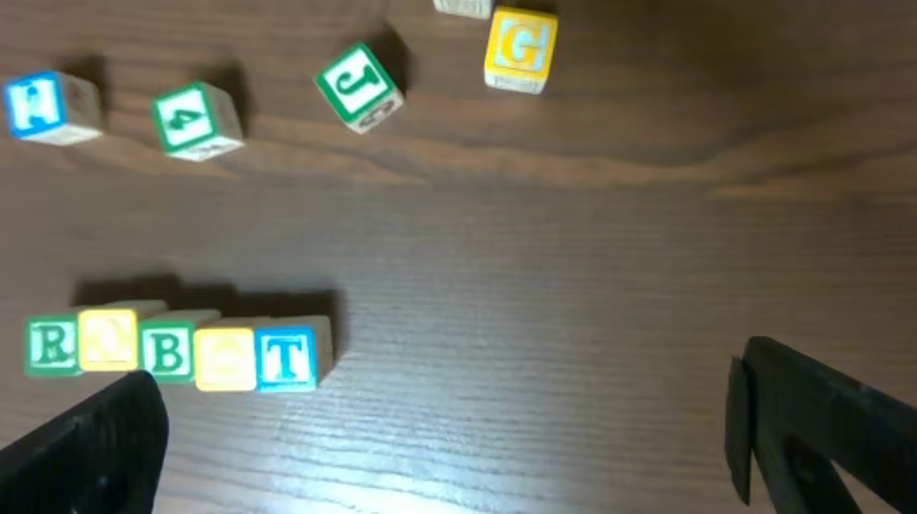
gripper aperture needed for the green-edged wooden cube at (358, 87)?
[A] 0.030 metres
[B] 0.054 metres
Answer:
[A] 0.030 metres
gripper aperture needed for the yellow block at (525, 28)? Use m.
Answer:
0.029 metres
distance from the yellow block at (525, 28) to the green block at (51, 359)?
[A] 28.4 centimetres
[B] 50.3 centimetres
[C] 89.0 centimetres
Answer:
[A] 28.4 centimetres
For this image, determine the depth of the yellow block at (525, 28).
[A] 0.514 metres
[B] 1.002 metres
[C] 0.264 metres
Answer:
[C] 0.264 metres
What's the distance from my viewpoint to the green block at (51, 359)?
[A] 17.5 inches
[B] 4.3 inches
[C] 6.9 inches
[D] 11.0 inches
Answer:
[D] 11.0 inches
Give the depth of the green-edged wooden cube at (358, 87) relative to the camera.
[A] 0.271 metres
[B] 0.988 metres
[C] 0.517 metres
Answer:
[A] 0.271 metres
